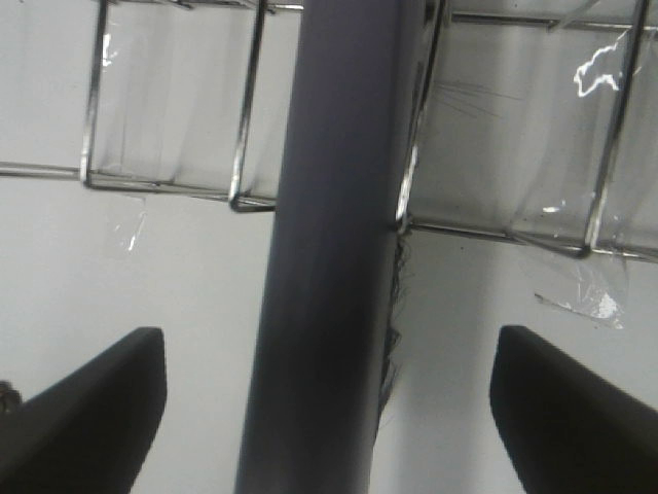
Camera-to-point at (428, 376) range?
21.3 centimetres
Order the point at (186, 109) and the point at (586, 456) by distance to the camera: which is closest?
the point at (586, 456)
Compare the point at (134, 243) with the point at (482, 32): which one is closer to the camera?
the point at (482, 32)
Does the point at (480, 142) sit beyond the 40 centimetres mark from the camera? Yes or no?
no
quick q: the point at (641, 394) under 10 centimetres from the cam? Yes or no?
no
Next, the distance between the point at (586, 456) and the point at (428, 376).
13.3 centimetres
